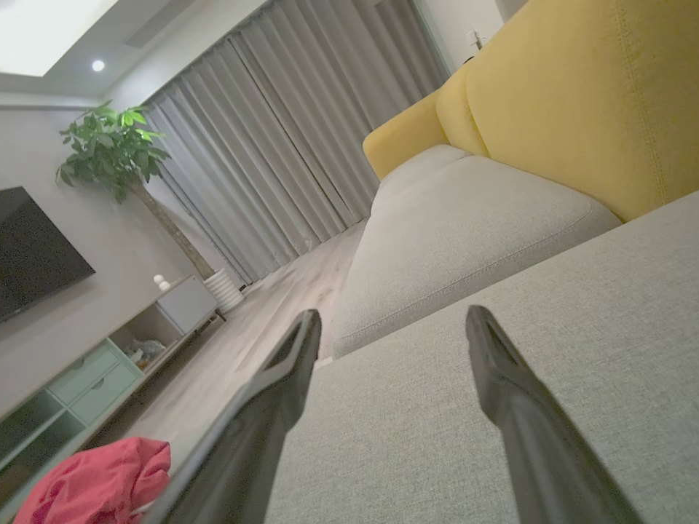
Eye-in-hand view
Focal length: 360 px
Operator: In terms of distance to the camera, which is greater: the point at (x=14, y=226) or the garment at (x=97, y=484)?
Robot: The more distant is the point at (x=14, y=226).
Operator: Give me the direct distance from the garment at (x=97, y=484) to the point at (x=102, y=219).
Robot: I get 3.29m.
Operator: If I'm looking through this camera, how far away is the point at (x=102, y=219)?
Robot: Approximately 3.13m.
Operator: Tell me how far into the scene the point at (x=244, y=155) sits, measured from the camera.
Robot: That's 3.84m.
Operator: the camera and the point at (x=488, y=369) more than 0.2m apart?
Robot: No
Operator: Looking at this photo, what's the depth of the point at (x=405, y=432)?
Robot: It's 0.28m away.
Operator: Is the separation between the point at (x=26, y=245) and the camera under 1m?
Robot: No
